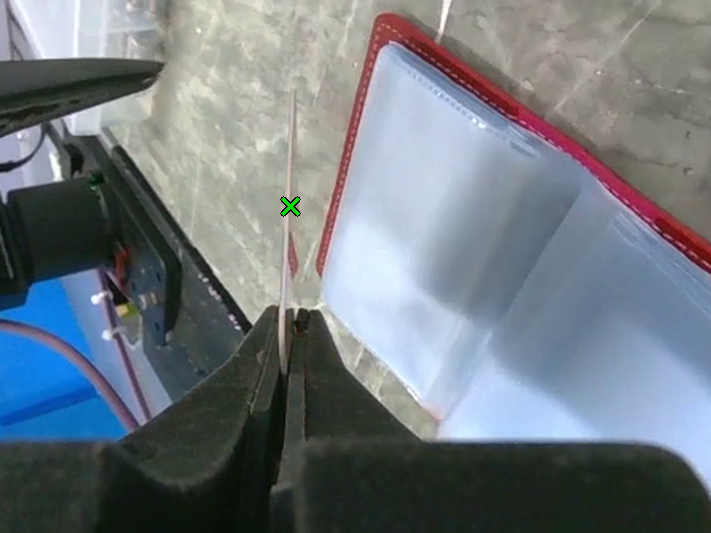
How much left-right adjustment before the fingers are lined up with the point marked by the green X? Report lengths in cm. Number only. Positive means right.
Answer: -0.6
